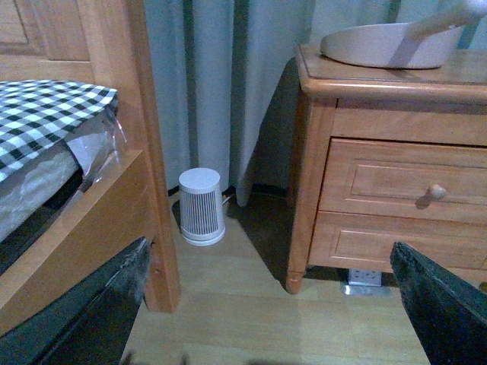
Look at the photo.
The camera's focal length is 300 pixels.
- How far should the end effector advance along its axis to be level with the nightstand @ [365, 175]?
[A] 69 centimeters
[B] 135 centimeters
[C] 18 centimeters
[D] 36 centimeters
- D
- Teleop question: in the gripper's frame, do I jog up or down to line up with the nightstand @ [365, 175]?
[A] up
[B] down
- B
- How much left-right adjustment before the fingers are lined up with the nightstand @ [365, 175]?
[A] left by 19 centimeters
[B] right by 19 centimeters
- B
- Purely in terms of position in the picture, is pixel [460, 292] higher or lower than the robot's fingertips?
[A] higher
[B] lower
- B
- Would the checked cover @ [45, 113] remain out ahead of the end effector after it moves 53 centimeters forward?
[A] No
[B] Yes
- A
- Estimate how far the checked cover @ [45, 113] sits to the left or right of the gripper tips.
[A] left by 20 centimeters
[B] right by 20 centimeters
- A
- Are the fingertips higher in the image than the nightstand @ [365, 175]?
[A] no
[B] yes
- A
